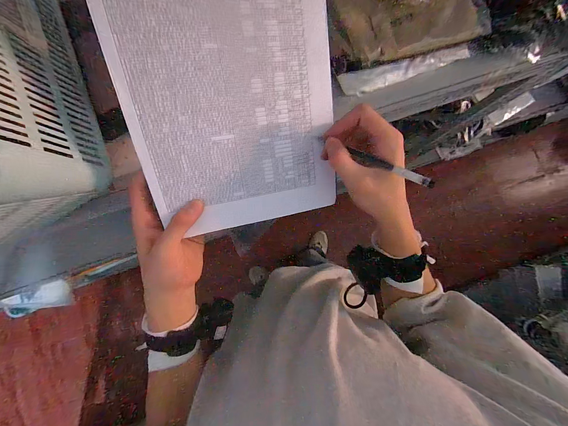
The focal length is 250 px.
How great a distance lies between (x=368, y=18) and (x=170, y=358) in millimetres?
584

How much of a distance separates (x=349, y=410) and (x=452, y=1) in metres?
0.568

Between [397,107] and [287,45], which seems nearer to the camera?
[287,45]

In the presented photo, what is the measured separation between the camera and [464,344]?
27.4 centimetres

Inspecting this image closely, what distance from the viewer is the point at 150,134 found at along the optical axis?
0.236 metres

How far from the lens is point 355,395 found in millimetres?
198

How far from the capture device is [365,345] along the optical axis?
256 mm

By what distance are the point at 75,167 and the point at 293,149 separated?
0.219 metres

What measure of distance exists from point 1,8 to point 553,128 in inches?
66.14

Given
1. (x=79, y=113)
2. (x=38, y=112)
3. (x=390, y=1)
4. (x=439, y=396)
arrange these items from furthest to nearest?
1. (x=390, y=1)
2. (x=79, y=113)
3. (x=38, y=112)
4. (x=439, y=396)

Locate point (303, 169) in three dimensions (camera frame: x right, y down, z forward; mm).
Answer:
(24, -53, 300)

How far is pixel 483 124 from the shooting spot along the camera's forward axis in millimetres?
890

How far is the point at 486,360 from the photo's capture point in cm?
24.9

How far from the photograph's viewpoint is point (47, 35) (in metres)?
0.259

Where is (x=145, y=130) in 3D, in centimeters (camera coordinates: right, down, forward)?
(-13.1, -7.8, 23.4)

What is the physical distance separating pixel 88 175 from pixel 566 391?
0.471 meters

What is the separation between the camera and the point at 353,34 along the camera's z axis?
399 mm

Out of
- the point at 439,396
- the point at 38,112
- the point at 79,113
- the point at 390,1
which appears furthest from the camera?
the point at 390,1

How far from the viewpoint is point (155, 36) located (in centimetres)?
21.5

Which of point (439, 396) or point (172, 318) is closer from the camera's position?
point (439, 396)

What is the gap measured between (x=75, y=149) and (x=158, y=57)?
4.75 inches

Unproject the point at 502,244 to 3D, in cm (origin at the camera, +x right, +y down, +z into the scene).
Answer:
(47.9, 7.0, 54.1)

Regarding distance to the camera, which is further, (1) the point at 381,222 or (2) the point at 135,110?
(1) the point at 381,222
